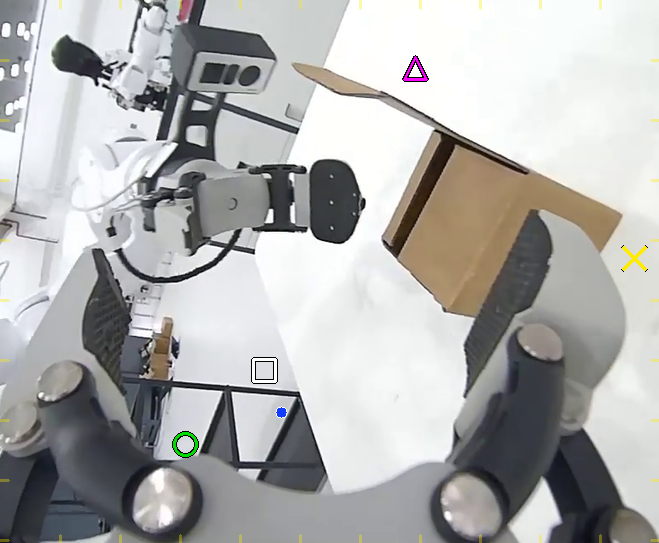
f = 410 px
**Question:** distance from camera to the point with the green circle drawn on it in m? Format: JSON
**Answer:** {"estimate_m": 3.36}

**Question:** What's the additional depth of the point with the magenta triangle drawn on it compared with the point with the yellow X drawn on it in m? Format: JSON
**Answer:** {"estimate_m": 0.21}

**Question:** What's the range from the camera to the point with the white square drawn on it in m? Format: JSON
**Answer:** {"estimate_m": 2.31}

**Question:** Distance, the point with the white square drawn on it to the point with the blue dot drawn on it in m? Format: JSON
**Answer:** {"estimate_m": 0.36}

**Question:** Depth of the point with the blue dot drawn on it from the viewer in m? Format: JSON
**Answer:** {"estimate_m": 2.00}

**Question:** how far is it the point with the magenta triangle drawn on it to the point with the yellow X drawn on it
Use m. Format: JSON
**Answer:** {"estimate_m": 0.31}

